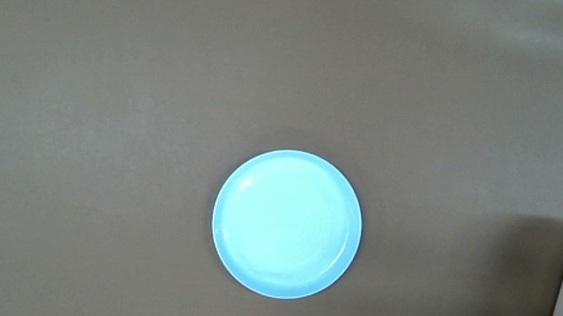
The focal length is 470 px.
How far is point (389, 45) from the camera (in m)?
0.604
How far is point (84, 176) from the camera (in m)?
0.605
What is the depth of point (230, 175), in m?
0.606
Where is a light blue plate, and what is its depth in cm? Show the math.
Location: (286, 221)
Opposite edges: (213, 224), (361, 224)
Span in pixels = 361 - 213 = 148 px
Physical span ≈ 18.6 cm
Depth = focal length × physical span / span in pixels = 470 × 18.6 / 148 = 59.1 cm
